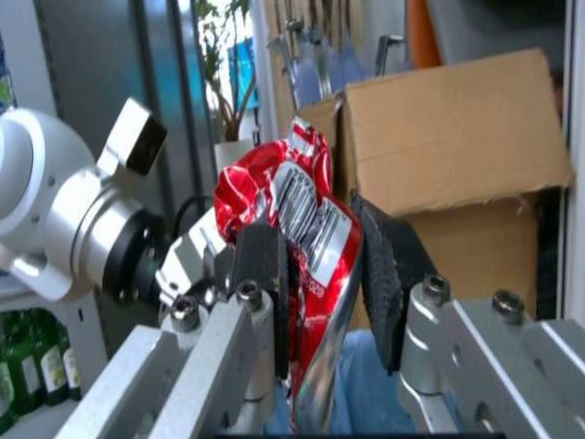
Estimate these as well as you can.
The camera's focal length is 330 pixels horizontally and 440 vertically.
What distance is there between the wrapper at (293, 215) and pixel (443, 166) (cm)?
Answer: About 43.9 cm
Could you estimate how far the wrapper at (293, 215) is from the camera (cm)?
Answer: About 13.0 cm
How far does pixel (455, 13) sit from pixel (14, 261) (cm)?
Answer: About 88.6 cm
